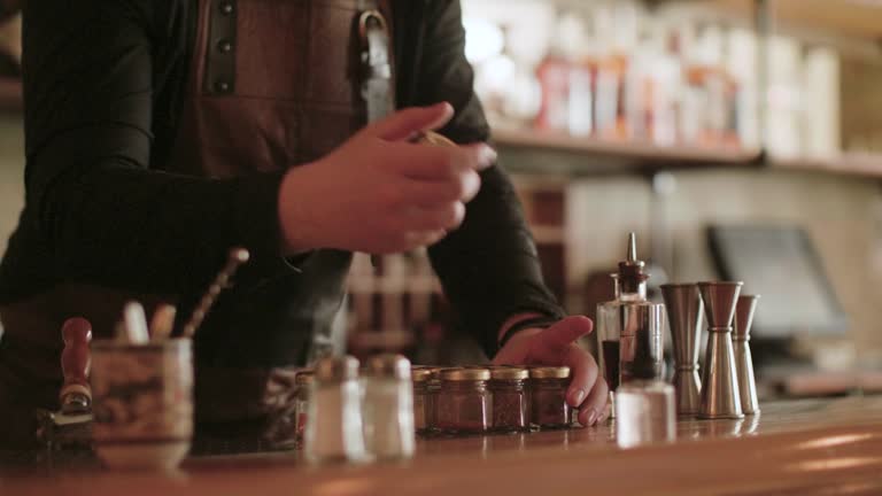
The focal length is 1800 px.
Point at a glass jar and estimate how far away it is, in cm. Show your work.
Position in the image: (302, 400)
Opposite edges: (299, 439), (304, 370)
Size in pixels = √((304 - 299)² + (439 - 370)²) = 69 px
True size ≈ 5.9 cm
Depth = focal length × true size / size in pixels = 1800 × 5.9 / 69 = 153.9 cm
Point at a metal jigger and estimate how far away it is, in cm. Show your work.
Position in the image: (720, 353)
Opposite edges: (719, 283), (720, 417)
Size in pixels = √((720 - 719)² + (417 - 283)²) = 134 px
True size ≈ 12.5 cm
Depth = focal length × true size / size in pixels = 1800 × 12.5 / 134 = 167.9 cm
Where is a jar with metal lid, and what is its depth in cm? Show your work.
Position in the image: (334, 413)
Opposite edges: (333, 460), (337, 358)
Size in pixels = √((337 - 333)² + (460 - 358)²) = 102 px
True size ≈ 7.3 cm
Depth = focal length × true size / size in pixels = 1800 × 7.3 / 102 = 128.8 cm
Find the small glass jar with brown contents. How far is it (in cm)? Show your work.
Position in the image: (464, 401)
Opposite edges: (462, 433), (466, 369)
Size in pixels = √((466 - 462)² + (433 - 369)²) = 64 px
True size ≈ 5.5 cm
Depth = focal length × true size / size in pixels = 1800 × 5.5 / 64 = 154.7 cm
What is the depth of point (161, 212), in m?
1.499
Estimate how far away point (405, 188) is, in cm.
130.5
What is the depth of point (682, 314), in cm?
169.6
